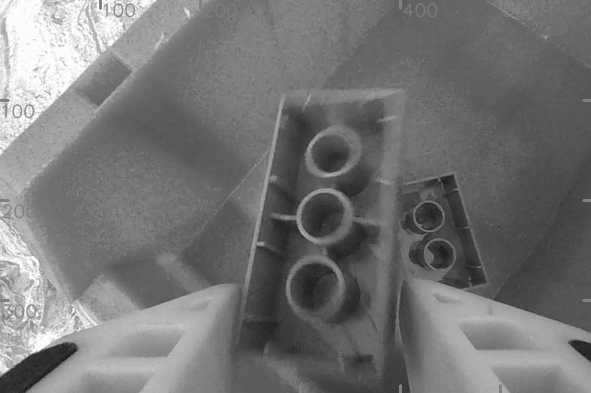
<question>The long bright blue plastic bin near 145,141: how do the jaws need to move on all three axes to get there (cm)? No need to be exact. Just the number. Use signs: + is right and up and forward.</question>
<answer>-5, +3, +3</answer>
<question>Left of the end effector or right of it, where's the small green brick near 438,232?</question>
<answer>right</answer>
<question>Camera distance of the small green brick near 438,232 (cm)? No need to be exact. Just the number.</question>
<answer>17</answer>
